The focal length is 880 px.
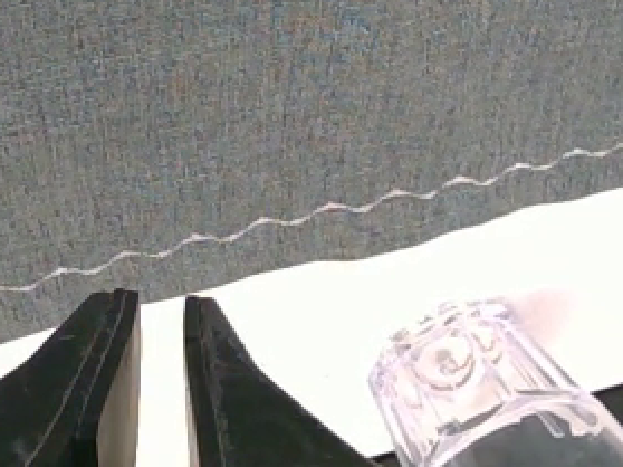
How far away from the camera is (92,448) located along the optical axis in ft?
0.303

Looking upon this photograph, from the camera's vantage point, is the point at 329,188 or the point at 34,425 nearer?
the point at 34,425

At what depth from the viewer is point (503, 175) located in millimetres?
309

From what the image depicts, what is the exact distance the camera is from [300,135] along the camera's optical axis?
0.264 metres

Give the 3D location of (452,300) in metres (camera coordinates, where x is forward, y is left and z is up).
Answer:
(0.346, -0.053, -0.025)

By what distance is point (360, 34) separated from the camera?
0.244 meters

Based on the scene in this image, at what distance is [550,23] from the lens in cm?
27.0

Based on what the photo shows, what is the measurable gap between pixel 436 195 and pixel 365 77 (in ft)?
0.204

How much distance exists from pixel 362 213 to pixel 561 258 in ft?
0.331

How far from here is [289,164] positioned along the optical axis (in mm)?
269

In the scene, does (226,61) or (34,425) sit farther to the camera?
(226,61)

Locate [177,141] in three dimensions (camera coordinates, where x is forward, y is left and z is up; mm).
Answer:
(247, 38, 26)

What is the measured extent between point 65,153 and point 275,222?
7.6 cm

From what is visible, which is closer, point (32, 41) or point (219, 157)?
point (32, 41)

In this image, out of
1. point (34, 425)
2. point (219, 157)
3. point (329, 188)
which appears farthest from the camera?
point (329, 188)

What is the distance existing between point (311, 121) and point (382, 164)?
0.108 feet

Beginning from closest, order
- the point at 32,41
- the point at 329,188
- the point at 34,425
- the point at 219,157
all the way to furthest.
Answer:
the point at 34,425 → the point at 32,41 → the point at 219,157 → the point at 329,188

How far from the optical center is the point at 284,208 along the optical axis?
0.919 ft

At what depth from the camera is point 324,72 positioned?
0.250m

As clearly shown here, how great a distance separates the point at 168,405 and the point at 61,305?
0.074 metres

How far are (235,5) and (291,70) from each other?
2.9cm

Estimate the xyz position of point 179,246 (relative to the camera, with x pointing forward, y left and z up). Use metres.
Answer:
(0.273, 0.042, -0.004)

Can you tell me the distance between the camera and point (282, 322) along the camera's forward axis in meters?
0.317
